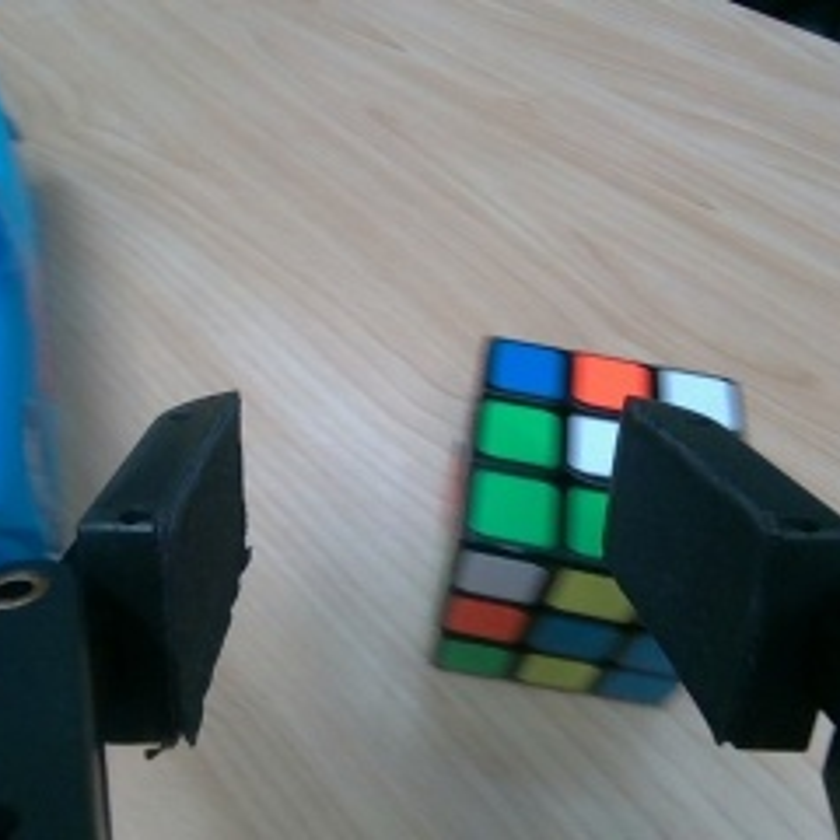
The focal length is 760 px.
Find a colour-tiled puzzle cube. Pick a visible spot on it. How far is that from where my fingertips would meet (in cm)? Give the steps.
Where the fingertips would meet: at (412, 463), depth ≈ 11.2 cm
Colour-tiled puzzle cube: at (540, 628), depth ≈ 15.4 cm
Forward = object depth - fingertip depth = 15.4 - 11.2 = 4.2 cm
Right of the fingertips ≈ 2.9 cm
Down from the fingertips ≈ 3.6 cm
Distance = √(forward² + right² + down²) = √(4.2² + 2.9² + 3.6²) = 6.2 cm
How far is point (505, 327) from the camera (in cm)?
25.6
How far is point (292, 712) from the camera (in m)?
0.173
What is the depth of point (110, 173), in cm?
30.8
